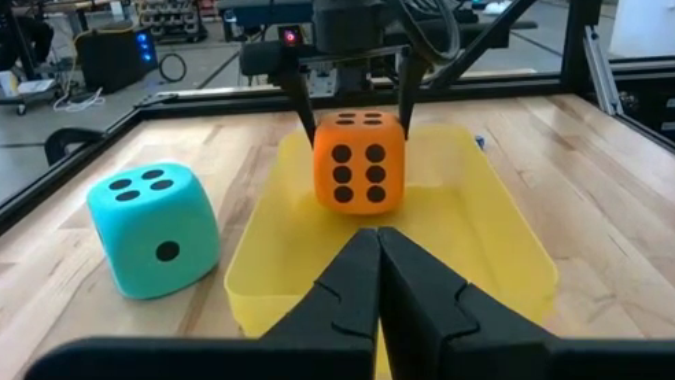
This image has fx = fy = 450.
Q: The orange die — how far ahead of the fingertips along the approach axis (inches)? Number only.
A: 10.7
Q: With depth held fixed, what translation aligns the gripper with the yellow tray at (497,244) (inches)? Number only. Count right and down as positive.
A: [4.4, 4.7]
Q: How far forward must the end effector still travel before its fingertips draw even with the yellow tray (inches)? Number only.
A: 8.1
